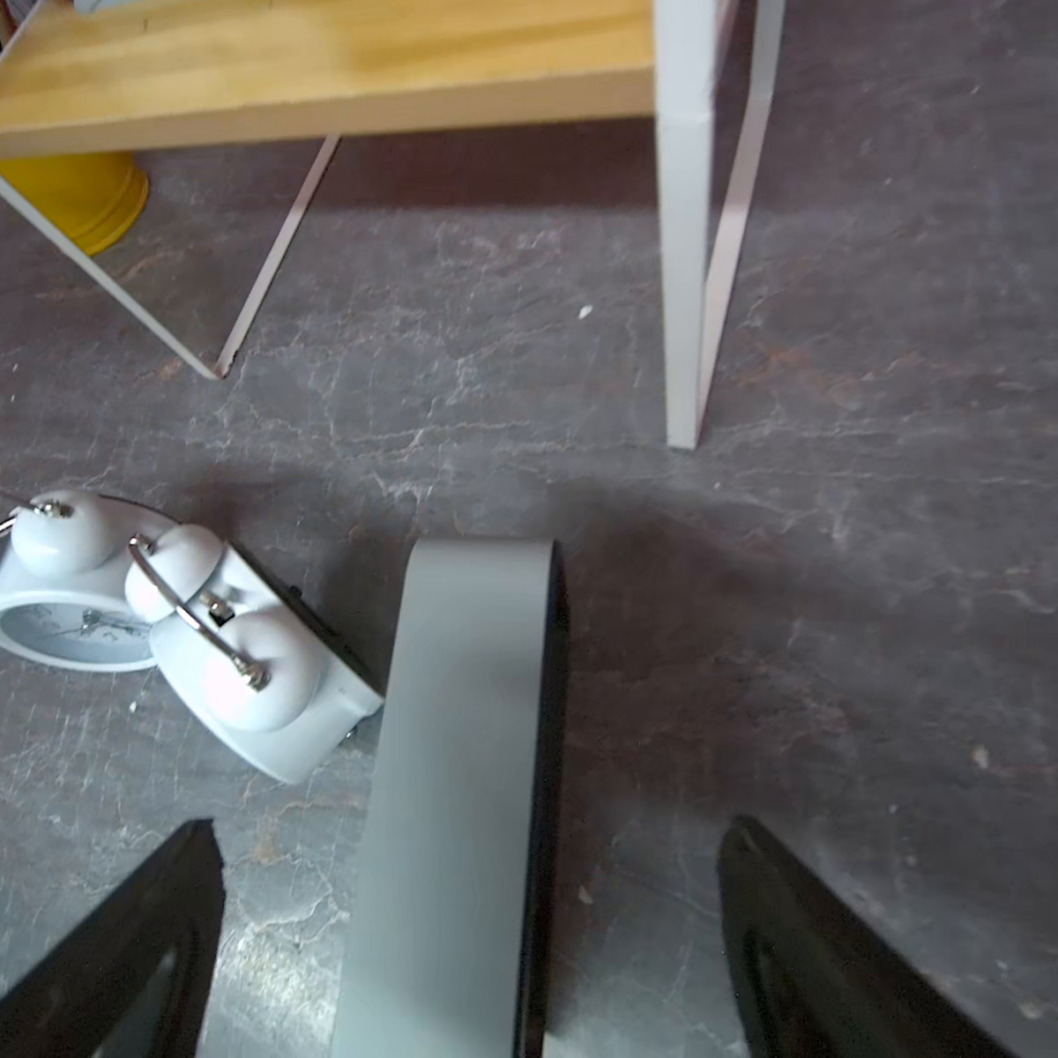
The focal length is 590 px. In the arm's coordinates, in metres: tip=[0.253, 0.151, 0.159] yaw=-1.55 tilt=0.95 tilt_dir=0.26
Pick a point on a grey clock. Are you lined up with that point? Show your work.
Grey clock: at (464, 698)
Where the gripper would land if lowered straight down: (528, 848)
Offset right in the image ≈ -0.015 m
Offset up in the image ≈ 0.031 m
Image right, in the arm's axes = (cos(yaw), sin(yaw)) = (cos(-1.55), sin(-1.55)) = (0.021, -1.000)
Image up, in the arm's axes = (-sin(yaw), cos(yaw)) = (1.000, 0.021)
Move = offset right × image right + offset up × image up = -0.015 × (0.021, -1.000) + 0.031 × (1.000, 0.021) = (0.031, 0.016) m
New position = tip + move = (0.253, 0.151) + (0.031, 0.016) = (0.284, 0.167) m
Distance to move = √(0.031² + 0.016²) = 0.035 m
Lined up (within 0.02 m)? 0.035 ≥ 0.02, so no
